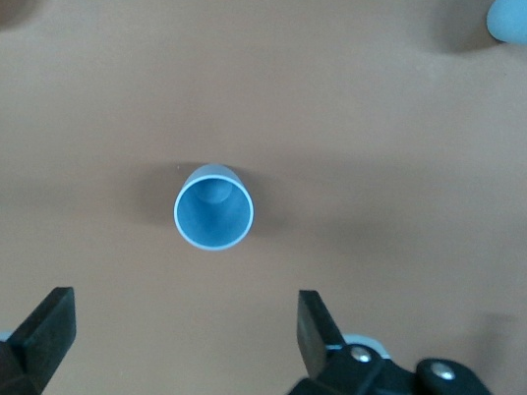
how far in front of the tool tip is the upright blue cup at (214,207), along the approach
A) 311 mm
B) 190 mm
A) 311 mm
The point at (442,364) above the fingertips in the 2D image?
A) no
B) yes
A) no
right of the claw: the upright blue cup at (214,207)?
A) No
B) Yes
B) Yes
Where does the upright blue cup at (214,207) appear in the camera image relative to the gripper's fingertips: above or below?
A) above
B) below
A) above
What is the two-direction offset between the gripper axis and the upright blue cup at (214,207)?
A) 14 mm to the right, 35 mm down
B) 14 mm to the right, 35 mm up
A) 14 mm to the right, 35 mm down
